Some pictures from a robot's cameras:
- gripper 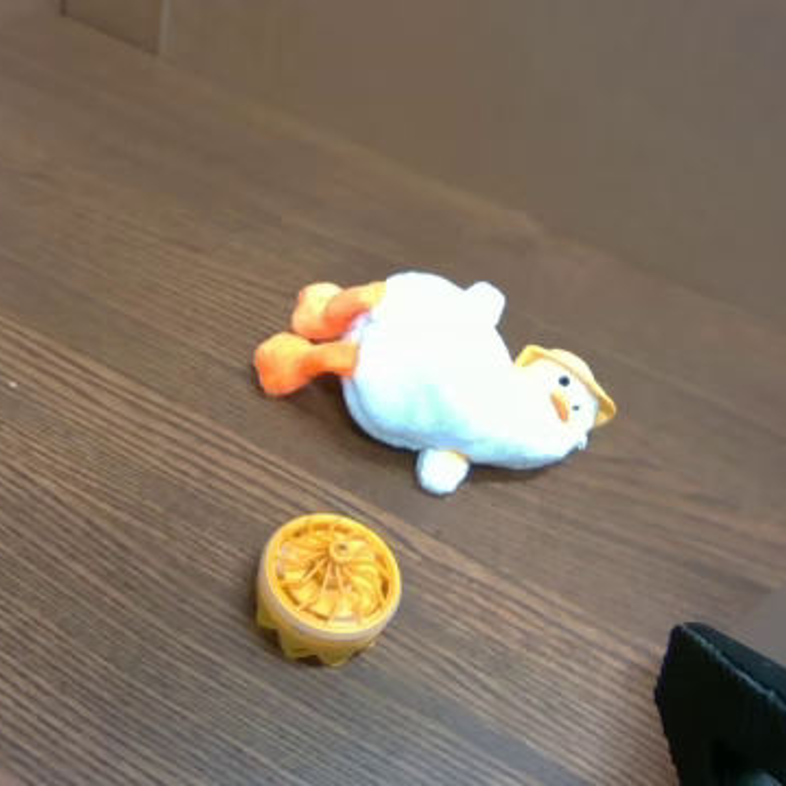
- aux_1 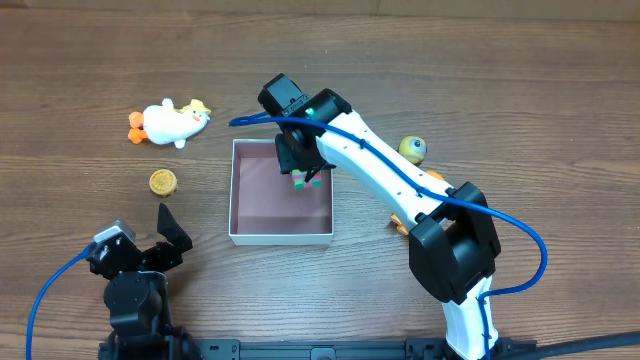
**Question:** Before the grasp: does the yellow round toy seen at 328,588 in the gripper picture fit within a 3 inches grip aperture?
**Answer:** Yep

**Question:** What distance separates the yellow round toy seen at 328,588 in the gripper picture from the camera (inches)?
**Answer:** 9.7 inches

